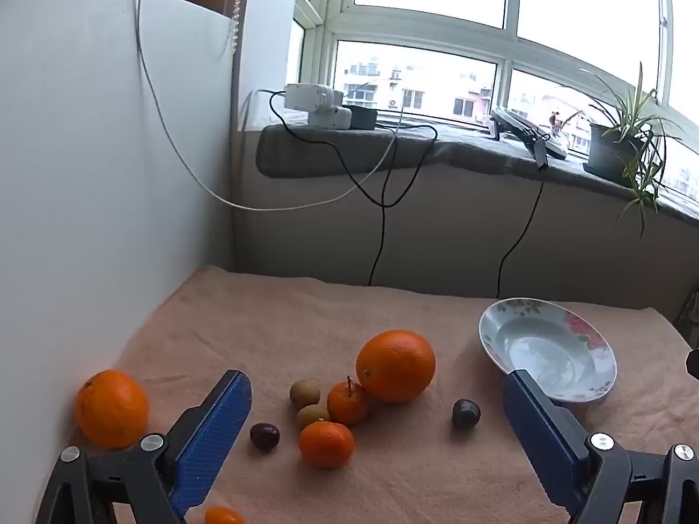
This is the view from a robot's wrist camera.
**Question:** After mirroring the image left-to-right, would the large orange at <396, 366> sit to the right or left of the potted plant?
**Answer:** Right.

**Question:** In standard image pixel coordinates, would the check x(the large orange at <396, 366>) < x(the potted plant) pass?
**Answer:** Yes.

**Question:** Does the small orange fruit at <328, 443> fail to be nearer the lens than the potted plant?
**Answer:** No.

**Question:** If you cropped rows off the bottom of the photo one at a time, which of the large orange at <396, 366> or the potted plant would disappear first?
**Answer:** The large orange.

